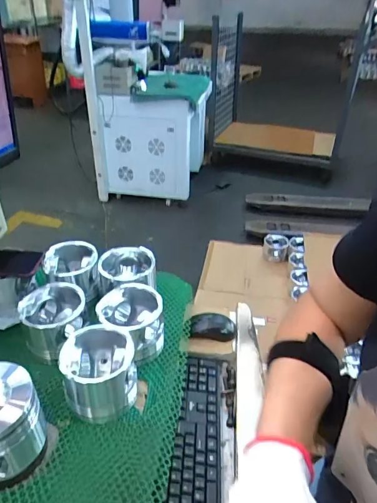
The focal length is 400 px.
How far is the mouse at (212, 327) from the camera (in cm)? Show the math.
Opposite edges: (189, 324), (236, 331)
Real span ≈ 10.2 cm
Span in the image = √((236 - 189)² + (331 - 324)²) = 48 px
Distance from the camera = focal length · real span / span in the image = 400 · 10.2 / 48 = 85.0 cm
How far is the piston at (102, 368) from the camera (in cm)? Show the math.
Opposite edges: (97, 324), (97, 423)
Real span ≈ 15.8 cm
Span in the image = 423 - 324 = 99 px
Distance from the camera = focal length · real span / span in the image = 400 · 15.8 / 99 = 63.8 cm
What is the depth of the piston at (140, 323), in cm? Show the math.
Opposite edges: (137, 283), (137, 363)
Real span ≈ 14.7 cm
Span in the image = 363 - 283 = 80 px
Distance from the camera = focal length · real span / span in the image = 400 · 14.7 / 80 = 73.5 cm
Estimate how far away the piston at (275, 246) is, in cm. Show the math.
Opposite edges: (275, 233), (275, 262)
Real span ≈ 13.5 cm
Span in the image = 262 - 233 = 29 px
Distance from the camera = focal length · real span / span in the image = 400 · 13.5 / 29 = 186.2 cm
